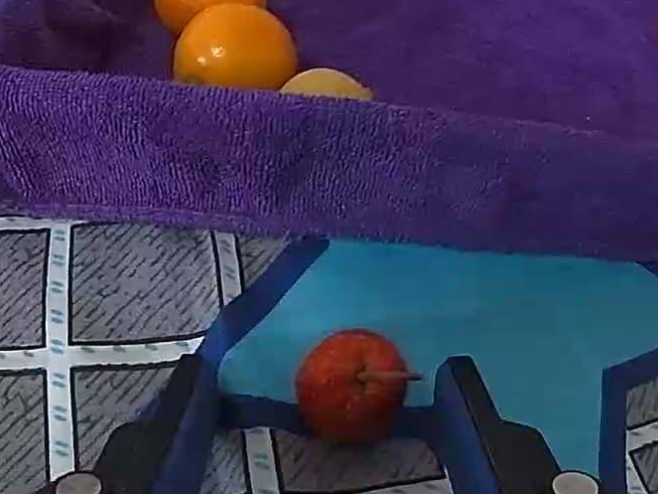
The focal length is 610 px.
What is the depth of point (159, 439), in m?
0.083
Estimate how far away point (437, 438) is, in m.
0.125
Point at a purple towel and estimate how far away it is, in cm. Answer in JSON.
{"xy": [499, 17], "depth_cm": 23.5}
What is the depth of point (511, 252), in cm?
15.7
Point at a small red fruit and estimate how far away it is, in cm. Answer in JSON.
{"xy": [350, 385], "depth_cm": 11.2}
